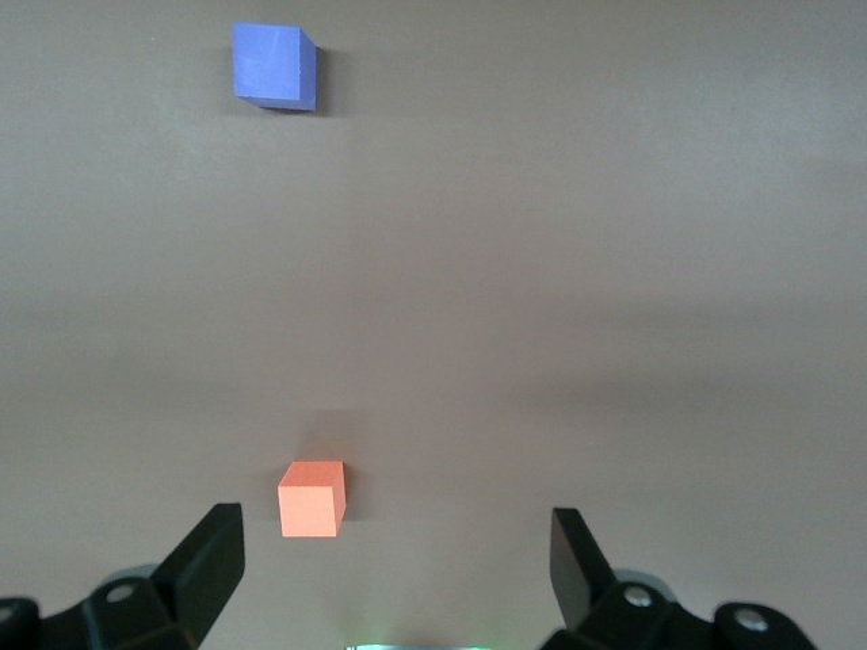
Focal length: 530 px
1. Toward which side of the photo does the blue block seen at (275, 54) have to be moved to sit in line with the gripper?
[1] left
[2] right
2
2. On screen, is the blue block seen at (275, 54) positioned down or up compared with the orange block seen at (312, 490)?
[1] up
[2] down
1
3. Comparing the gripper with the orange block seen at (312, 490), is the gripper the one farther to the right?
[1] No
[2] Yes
2
